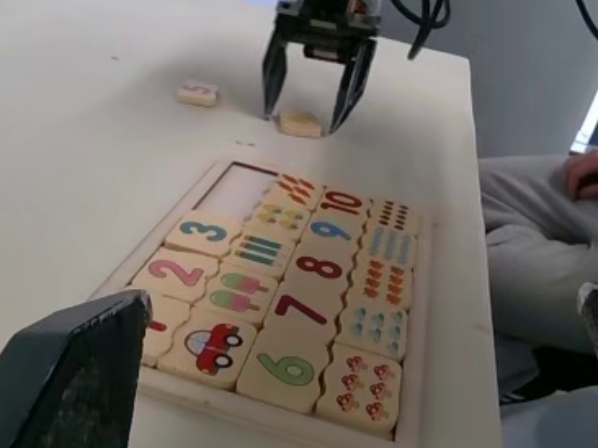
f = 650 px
Q: Can you tell me whether the point at (575, 272) or the point at (214, 175) is closer to the camera?
A: point at (214, 175)
Q: Estimate the distance between the camera and the point at (334, 144). [cm] Number only.
A: 45.2
Q: Please compute the straight-line distance between the point at (185, 406) and the point at (294, 237). [cm] Number only.
A: 12.5
Q: Nearer to camera: the point at (294, 237), or the point at (185, 406)?
A: point at (185, 406)
Q: From where the camera is, is the point at (414, 445) the more distant one compared to the point at (56, 270)? Answer yes or no.
A: no
Q: Length of the straight line joining the point at (575, 272) and the point at (56, 270)? [cm] Number only.
A: 84.2
